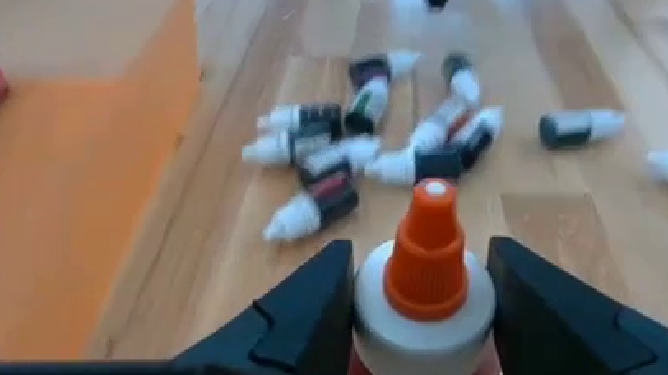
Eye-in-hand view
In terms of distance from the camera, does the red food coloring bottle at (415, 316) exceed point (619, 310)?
Yes.
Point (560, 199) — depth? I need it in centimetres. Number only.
26.2
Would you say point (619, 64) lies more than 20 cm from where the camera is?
Yes.
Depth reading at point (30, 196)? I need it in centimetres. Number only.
29.0
